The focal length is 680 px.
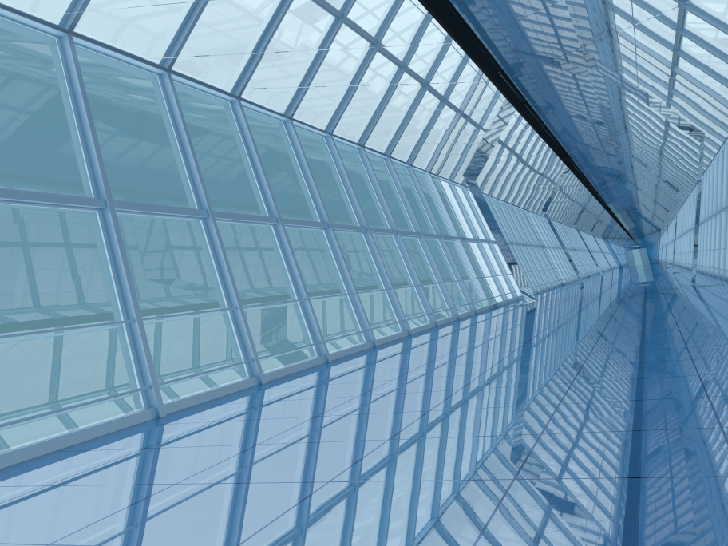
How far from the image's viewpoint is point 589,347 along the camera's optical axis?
892cm

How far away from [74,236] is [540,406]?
47.0 m

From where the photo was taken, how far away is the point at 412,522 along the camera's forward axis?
3.34 meters

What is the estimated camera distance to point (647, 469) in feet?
12.1

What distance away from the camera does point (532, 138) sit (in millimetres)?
14199

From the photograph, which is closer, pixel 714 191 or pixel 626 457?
pixel 626 457

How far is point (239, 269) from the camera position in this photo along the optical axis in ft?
128

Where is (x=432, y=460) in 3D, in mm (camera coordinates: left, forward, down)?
(-384, 4347, 1014)

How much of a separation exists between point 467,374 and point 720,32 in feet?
22.6

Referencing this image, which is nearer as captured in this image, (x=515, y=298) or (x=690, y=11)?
(x=690, y=11)

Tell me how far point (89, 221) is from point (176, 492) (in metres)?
46.4

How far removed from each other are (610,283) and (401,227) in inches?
394

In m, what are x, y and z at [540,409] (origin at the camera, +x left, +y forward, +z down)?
(-1.28, 5.47, 0.93)

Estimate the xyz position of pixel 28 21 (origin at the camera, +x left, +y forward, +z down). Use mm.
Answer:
(3996, 7462, -2871)

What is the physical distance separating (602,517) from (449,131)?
11.5 meters

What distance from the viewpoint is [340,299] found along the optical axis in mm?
33681

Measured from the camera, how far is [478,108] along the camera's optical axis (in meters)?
11.3

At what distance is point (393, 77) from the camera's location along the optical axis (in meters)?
9.37

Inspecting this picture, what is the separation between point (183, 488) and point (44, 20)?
5.82m

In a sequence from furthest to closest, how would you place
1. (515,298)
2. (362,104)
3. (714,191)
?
1. (515,298)
2. (714,191)
3. (362,104)

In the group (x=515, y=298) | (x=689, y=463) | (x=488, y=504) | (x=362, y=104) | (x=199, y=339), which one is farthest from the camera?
(x=199, y=339)

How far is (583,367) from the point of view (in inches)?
288

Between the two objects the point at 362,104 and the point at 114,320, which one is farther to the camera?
the point at 114,320
